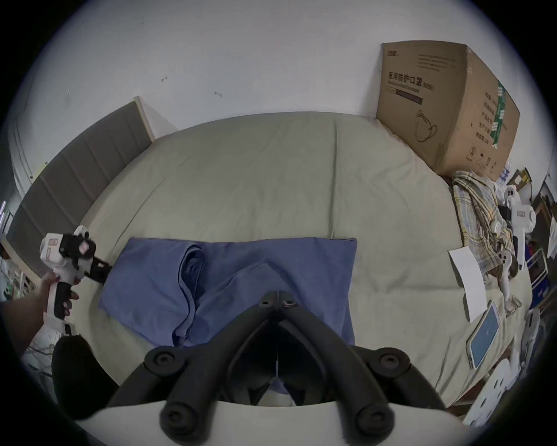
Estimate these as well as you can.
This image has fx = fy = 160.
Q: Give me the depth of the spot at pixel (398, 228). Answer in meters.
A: 0.250 m
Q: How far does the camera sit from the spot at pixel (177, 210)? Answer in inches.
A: 12.8 in
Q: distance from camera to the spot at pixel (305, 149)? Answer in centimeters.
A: 45.0 cm
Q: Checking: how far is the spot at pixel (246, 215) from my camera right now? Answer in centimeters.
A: 29.6 cm
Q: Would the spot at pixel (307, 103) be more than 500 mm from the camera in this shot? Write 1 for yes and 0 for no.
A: 1
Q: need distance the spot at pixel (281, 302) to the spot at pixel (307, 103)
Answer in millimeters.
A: 984 mm
